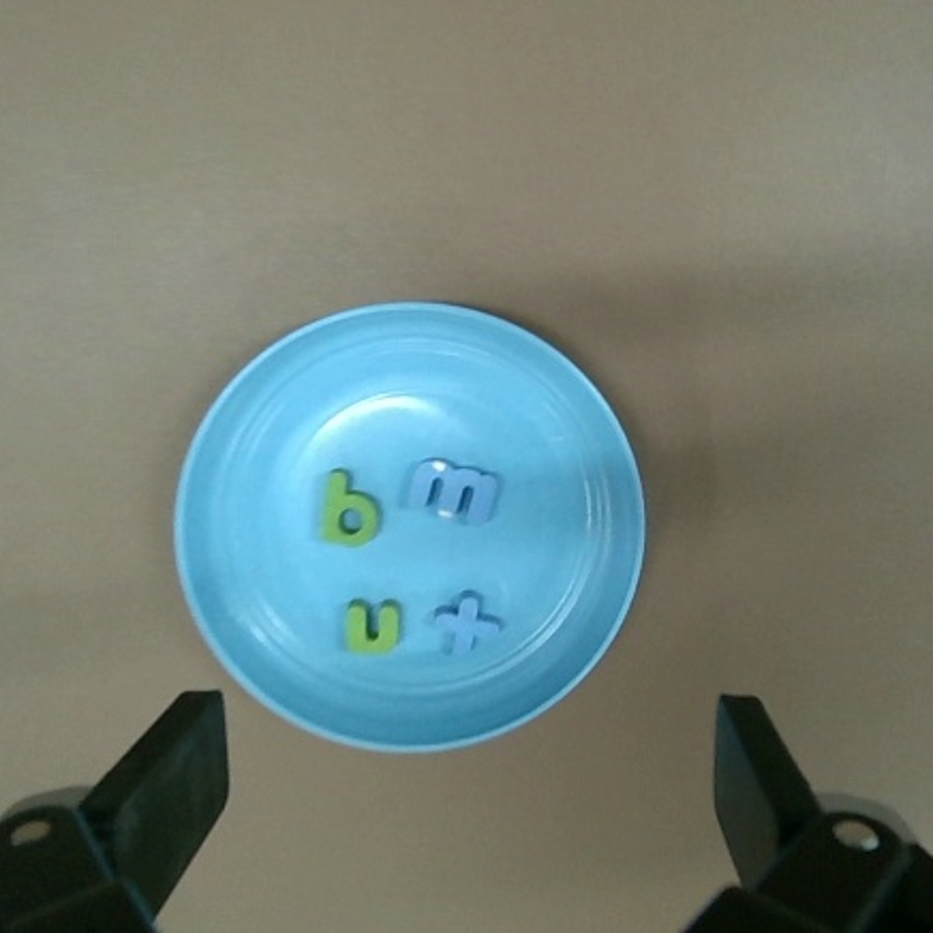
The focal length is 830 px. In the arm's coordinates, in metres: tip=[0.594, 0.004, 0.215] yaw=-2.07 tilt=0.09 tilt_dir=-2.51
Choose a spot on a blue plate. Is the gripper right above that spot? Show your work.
Blue plate: pixel (409, 525)
Where the gripper would land: (460, 508)
Error right in the picture ≈ -0.024 m
Error up in the picture ≈ -0.008 m
Picture right, in the arm's axes = (cos(yaw), sin(yaw)) = (cos(-2.07), sin(-2.07)) = (-0.479, -0.878)
Picture up, in the arm's axes = (-sin(yaw), cos(yaw)) = (0.878, -0.479)
Move = error right × picture right + error up × picture up = -0.024 × (-0.479, -0.878) + (-0.008) × (0.878, -0.479) = (0.004, 0.025) m
Goal = tip + move = (0.594, 0.004) + (0.004, 0.025) = (0.598, 0.029) m
Length of the move = √(0.004² + 0.025²) = 0.025 m
Lined up (within 0.02 m)? 0.025 ≥ 0.02, so no
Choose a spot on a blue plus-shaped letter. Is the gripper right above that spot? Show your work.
Blue plus-shaped letter: pixel (461, 621)
Where the gripper would land: (460, 508)
Error right in the picture ≈ -0.002 m
Error up in the picture ≈ -0.053 m
Picture right, in the arm's axes = (cos(yaw), sin(yaw)) = (cos(-2.07), sin(-2.07)) = (-0.479, -0.878)
Picture up, in the arm's axes = (-sin(yaw), cos(yaw)) = (0.878, -0.479)
Move = error right × picture right + error up × picture up = -0.002 × (-0.479, -0.878) + (-0.053) × (0.878, -0.479) = (-0.046, 0.027) m
Goal = tip + move = (0.594, 0.004) + (-0.046, 0.027) = (0.548, 0.031) m
Length of the move = √((-0.046)² + 0.027²) = 0.053 m
Lined up (within 0.02 m)? 0.053 ≥ 0.02, so no
